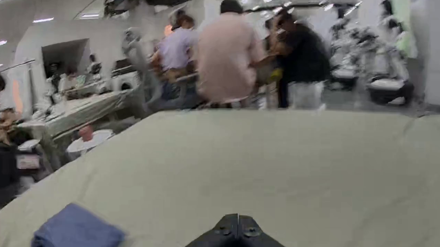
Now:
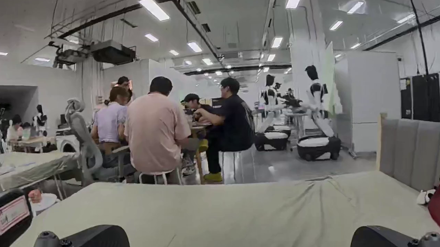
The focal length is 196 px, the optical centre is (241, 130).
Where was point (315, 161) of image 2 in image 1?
[388, 105]
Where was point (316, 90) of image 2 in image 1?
[393, 26]
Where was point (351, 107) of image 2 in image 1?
[427, 51]
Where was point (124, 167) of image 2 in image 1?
[186, 99]
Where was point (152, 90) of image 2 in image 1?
[223, 11]
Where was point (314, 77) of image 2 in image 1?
[390, 12]
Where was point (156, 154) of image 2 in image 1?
[229, 77]
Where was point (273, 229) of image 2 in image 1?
[392, 162]
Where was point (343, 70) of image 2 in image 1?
[421, 10]
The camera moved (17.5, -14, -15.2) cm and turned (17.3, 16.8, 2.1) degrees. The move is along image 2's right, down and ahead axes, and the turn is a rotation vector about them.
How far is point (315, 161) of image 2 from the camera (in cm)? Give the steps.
In image 1: (388, 105)
Lens distortion: too large to triangulate
Estimated depth ≈ 296.9 cm
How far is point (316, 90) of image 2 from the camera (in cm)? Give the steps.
In image 1: (393, 26)
Lens distortion: too large to triangulate
Estimated depth ≈ 287.7 cm
